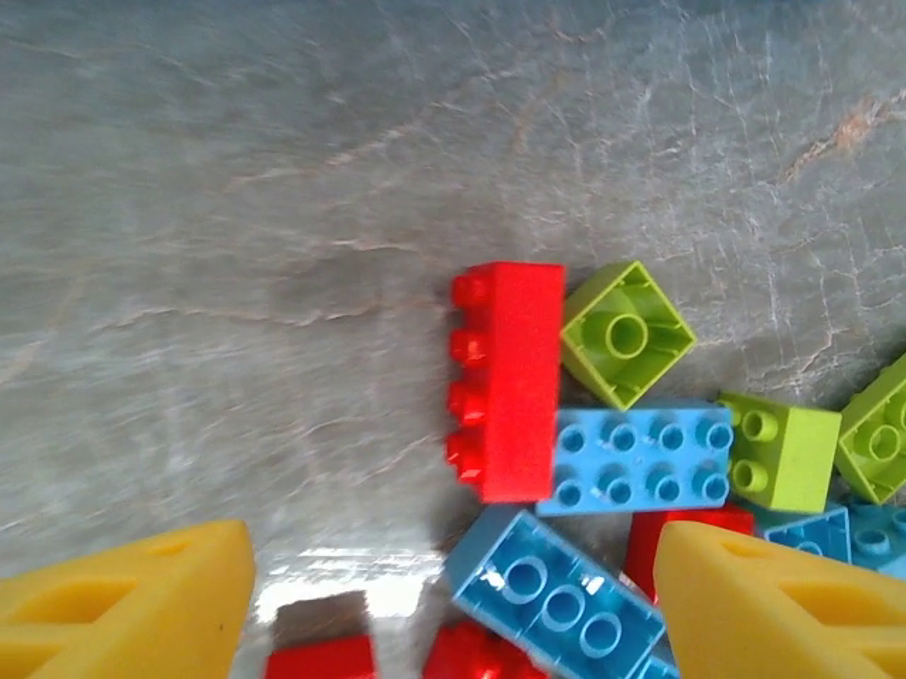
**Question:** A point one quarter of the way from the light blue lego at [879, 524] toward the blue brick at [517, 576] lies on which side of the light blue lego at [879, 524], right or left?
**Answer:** left

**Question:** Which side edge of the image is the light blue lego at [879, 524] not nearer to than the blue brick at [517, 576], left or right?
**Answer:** left

